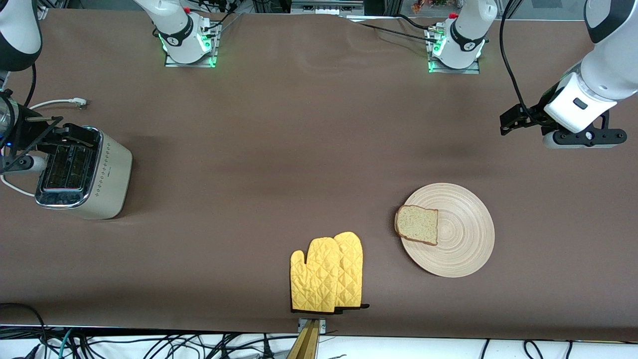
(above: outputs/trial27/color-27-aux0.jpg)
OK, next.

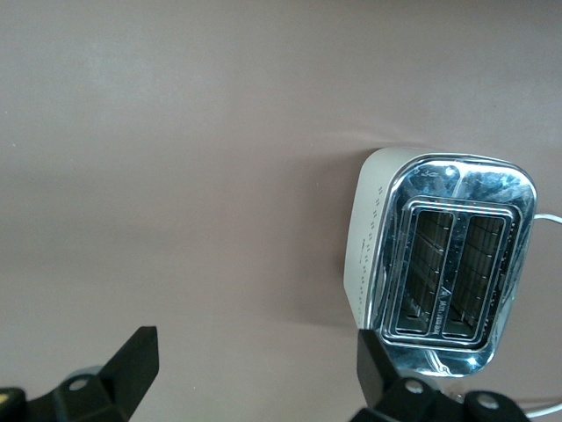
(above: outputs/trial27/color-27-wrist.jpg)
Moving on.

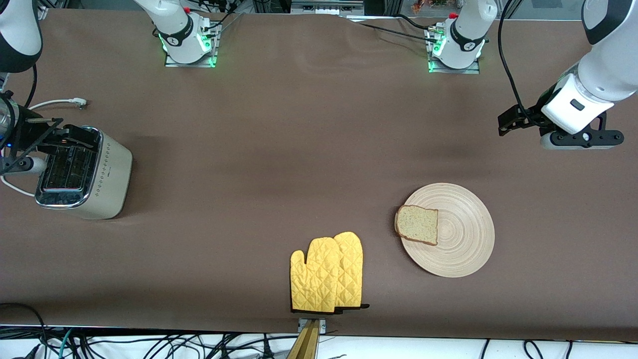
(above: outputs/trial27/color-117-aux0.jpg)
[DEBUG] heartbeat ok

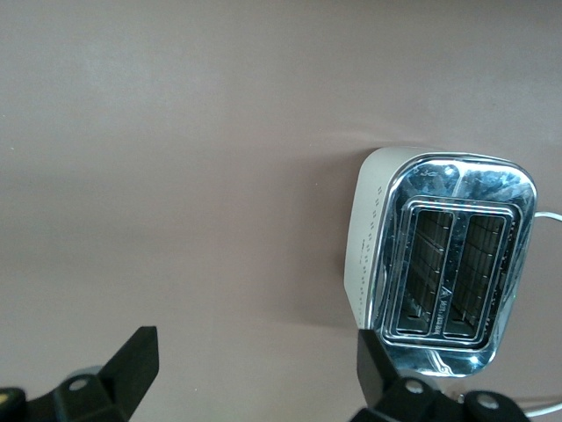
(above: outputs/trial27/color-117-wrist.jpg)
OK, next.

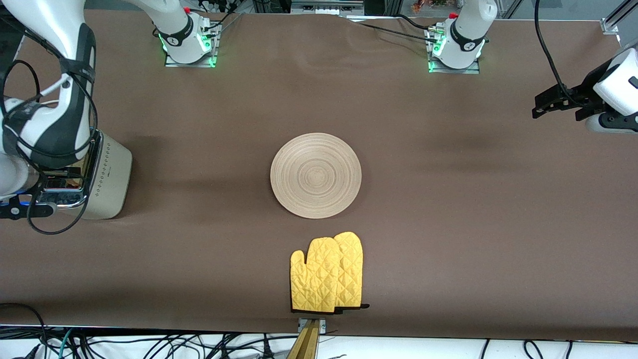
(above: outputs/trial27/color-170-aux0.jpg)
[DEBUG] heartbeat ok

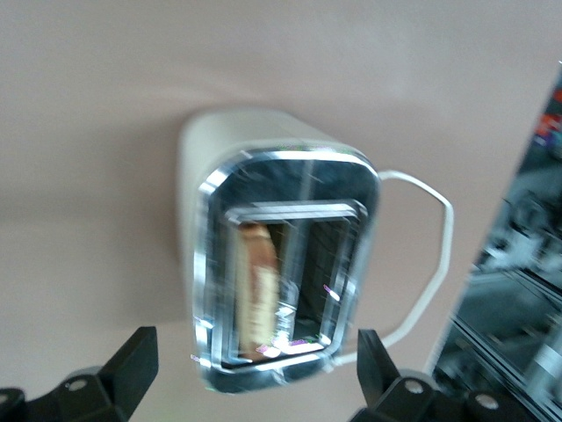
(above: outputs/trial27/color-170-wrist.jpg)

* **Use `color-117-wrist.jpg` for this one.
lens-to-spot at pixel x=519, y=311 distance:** 22 inches
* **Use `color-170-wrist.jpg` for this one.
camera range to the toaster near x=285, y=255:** 11 inches
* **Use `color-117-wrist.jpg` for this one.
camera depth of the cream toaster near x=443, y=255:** 14 inches
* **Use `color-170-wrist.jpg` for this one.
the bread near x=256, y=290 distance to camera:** 10 inches
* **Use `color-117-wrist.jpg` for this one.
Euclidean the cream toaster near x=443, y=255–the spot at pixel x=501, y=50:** 13 inches
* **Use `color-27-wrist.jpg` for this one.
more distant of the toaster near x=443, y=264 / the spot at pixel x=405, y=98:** the spot at pixel x=405, y=98
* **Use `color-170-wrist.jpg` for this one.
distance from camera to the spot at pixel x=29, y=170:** 14 inches
